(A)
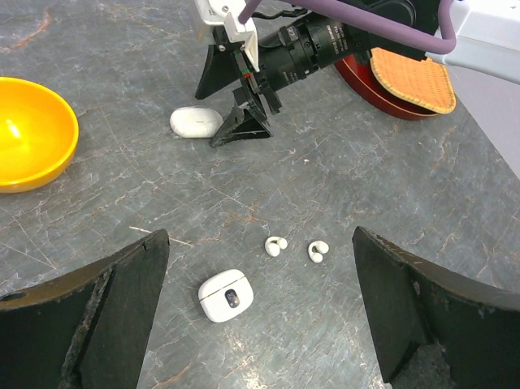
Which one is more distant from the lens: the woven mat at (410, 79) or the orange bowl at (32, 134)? the woven mat
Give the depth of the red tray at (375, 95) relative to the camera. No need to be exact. 56 centimetres
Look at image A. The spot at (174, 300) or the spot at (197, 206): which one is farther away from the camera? the spot at (197, 206)
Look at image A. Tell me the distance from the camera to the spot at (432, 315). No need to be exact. 8 centimetres
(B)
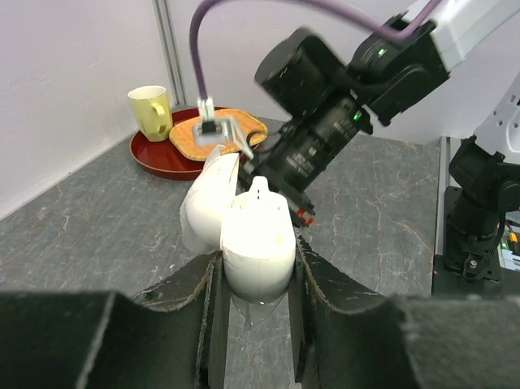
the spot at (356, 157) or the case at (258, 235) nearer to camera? the case at (258, 235)
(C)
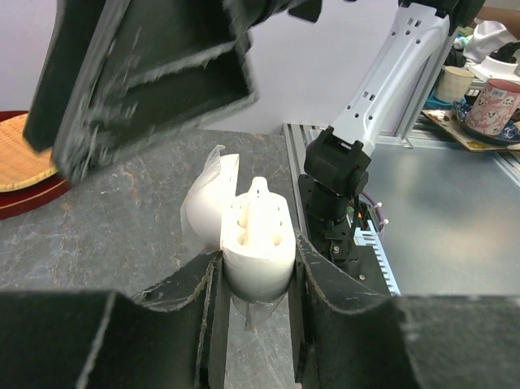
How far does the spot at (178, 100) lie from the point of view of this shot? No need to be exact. 13 centimetres
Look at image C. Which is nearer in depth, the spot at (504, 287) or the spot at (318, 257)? the spot at (318, 257)
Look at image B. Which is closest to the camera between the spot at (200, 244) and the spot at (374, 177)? the spot at (200, 244)
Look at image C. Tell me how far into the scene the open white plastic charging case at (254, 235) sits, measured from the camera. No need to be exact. 10 centimetres
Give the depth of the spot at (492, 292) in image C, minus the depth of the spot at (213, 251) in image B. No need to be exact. 35 centimetres
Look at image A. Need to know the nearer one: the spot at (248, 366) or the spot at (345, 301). the spot at (248, 366)
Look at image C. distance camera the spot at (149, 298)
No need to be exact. 7 centimetres
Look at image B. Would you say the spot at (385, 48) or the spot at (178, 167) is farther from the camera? the spot at (178, 167)
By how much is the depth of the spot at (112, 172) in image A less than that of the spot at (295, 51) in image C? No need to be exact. 31 centimetres
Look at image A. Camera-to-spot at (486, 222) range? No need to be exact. 57 centimetres
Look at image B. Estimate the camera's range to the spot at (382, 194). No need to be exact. 58 centimetres
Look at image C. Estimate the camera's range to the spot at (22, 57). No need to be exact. 64 centimetres
